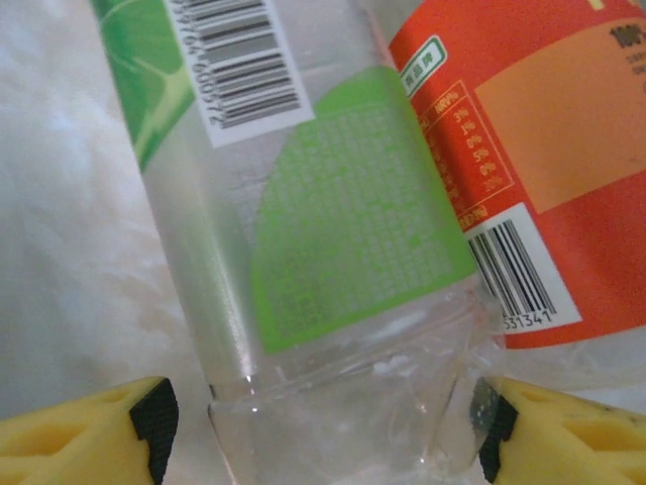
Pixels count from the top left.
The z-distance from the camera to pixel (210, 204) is 6.4 centimeters.
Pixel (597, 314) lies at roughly 7.6 centimeters from the camera.
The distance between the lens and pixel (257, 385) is 6.4 centimeters.
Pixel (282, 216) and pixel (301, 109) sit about 1.8 centimeters from each other.
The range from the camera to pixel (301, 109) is 6.6 centimeters.
